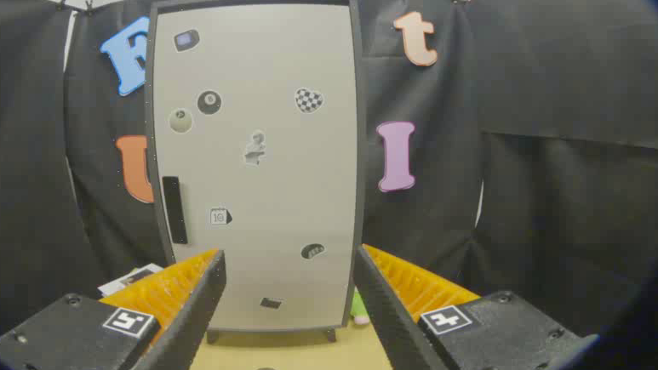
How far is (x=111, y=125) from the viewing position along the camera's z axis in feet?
2.831

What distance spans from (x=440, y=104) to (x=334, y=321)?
1.035m

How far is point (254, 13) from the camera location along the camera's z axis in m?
0.395

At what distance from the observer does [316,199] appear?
0.514 m

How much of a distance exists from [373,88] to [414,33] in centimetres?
37.1

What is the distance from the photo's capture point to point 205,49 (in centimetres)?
39.5

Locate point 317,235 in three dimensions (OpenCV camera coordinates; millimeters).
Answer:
(-19, 114, 535)

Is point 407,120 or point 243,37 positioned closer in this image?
point 243,37

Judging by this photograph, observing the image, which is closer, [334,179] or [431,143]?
[334,179]

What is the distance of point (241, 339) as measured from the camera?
655 millimetres

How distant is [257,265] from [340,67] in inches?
18.53

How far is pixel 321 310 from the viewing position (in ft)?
1.949

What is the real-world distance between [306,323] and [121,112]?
111.6 cm

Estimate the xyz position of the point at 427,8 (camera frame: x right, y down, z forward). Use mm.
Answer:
(522, -908, 968)

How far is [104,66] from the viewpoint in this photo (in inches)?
30.68

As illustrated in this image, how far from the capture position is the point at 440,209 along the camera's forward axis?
1209 millimetres

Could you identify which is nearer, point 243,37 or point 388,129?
point 243,37

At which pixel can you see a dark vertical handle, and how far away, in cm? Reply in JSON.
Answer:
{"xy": [174, 208], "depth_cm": 45.6}

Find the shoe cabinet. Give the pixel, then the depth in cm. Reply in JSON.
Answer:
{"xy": [257, 167], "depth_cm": 47.4}
